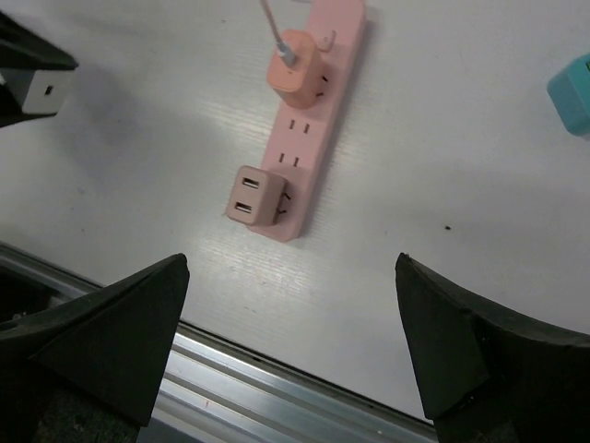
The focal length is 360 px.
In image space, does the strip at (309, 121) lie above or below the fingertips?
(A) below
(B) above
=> B
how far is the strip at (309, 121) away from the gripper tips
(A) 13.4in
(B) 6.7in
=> B
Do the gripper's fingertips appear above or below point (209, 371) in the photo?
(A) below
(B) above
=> B
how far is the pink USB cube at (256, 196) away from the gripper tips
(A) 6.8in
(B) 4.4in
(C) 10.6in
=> B
